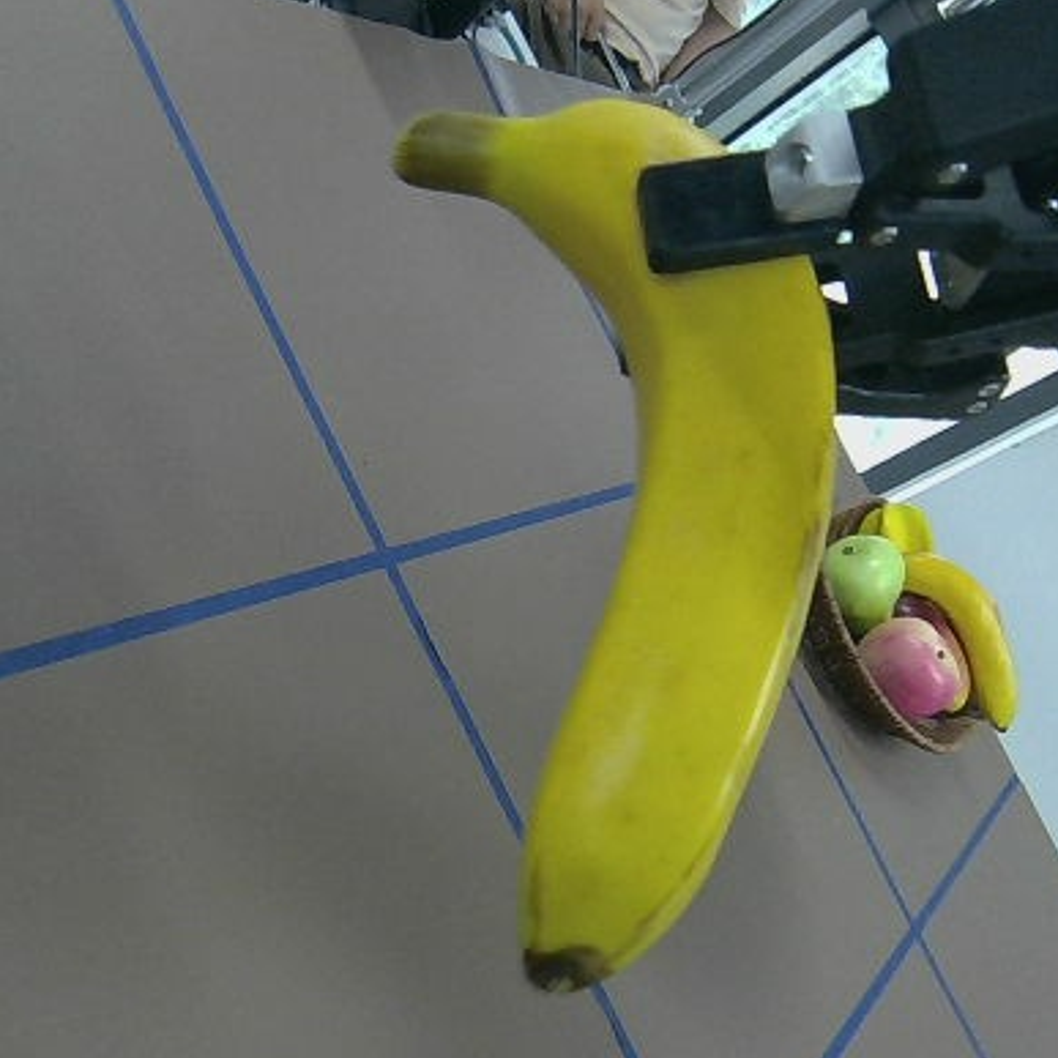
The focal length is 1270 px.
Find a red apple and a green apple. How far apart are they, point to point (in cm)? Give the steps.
Red apple: pixel (906, 654), depth ≈ 101.1 cm
Green apple: pixel (862, 561), depth ≈ 104.5 cm
Offset across the image ≈ 8.0 cm
Depth offset = 104.5 − 101.1 = 3.4 cm
Distance = √(offset across the image² + depth offset²) = √(8.0² + 3.4²) = 8.7 cm
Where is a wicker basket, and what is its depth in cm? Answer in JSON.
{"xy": [832, 649], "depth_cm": 102.4}
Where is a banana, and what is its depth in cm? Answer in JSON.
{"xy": [649, 764], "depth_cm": 24.9}
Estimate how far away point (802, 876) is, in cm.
88.4
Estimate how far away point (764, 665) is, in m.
0.253
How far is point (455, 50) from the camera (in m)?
1.021
